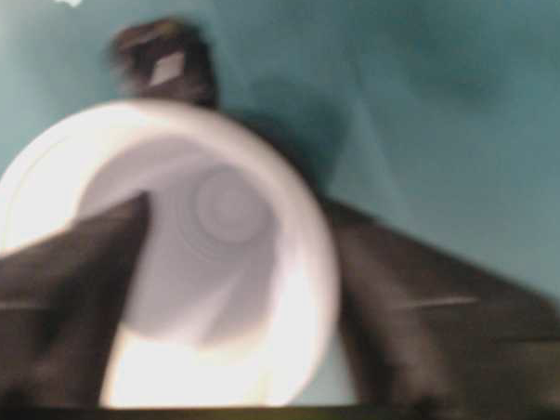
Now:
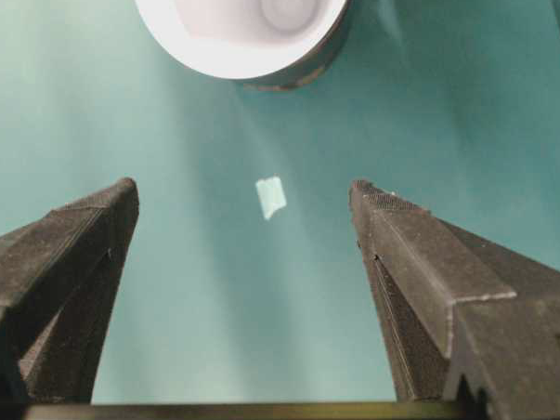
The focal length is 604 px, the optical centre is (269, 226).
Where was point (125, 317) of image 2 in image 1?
out of view
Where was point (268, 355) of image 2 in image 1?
out of view
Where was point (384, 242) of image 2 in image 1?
moved
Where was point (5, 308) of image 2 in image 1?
on the gripper
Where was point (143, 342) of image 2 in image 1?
out of view
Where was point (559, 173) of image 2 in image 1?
out of view
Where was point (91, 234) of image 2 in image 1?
on the gripper
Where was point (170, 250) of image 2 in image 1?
out of view
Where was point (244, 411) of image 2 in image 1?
on the gripper
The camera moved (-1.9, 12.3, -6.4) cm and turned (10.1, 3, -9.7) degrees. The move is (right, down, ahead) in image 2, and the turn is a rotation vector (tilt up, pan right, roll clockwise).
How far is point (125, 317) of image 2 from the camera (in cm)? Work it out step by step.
In image 1: out of view, so can't triangulate
Estimated depth ≈ 31.3 cm
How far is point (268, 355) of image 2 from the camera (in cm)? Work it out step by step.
In image 1: out of view, so can't triangulate
Estimated depth ≈ 30.5 cm
